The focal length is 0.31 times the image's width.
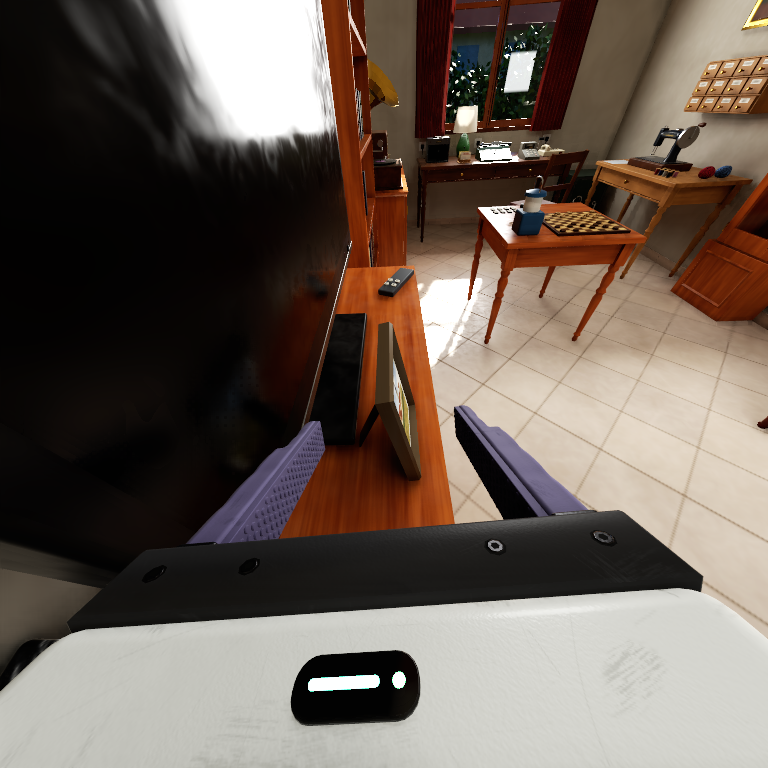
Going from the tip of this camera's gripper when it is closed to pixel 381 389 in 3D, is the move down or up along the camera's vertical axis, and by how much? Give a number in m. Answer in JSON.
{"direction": "up", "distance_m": 0.027}

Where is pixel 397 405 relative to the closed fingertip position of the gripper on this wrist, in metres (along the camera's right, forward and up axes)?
(0.016, 0.176, 0.003)

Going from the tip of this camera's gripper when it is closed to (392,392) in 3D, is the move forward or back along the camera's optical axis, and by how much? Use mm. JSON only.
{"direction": "forward", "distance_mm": 92}

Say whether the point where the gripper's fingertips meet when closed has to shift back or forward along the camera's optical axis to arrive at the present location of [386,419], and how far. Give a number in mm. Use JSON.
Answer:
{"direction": "forward", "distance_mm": 103}

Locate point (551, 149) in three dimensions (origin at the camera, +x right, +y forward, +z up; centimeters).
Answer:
(184.0, 300.6, 257.7)

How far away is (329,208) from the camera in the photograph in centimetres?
53.7

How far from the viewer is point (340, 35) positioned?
0.831m

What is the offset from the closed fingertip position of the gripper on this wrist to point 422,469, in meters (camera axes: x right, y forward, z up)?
(0.058, 0.228, -0.102)

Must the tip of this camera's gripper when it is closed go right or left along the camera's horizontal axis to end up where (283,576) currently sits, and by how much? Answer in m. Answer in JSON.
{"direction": "left", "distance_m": 0.026}

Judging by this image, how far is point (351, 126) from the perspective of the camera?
0.976 m

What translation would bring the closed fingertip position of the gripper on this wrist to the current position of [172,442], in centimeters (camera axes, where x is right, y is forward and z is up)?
(-11.7, -5.8, 0.2)

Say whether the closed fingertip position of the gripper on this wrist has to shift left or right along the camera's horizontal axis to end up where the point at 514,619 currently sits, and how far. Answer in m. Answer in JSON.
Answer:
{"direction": "right", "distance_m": 0.019}

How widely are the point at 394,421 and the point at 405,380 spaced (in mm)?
164

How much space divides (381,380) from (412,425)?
0.629 feet

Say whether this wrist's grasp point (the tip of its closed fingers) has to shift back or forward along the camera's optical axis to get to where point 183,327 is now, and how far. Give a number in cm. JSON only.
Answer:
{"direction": "back", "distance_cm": 4.9}

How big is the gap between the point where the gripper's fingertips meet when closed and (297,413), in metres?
0.170

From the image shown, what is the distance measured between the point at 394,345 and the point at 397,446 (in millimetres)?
151

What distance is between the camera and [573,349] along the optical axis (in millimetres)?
1898

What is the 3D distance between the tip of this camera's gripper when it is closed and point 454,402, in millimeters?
1475

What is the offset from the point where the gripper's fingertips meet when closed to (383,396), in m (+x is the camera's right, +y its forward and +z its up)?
(-0.004, 0.088, 0.020)
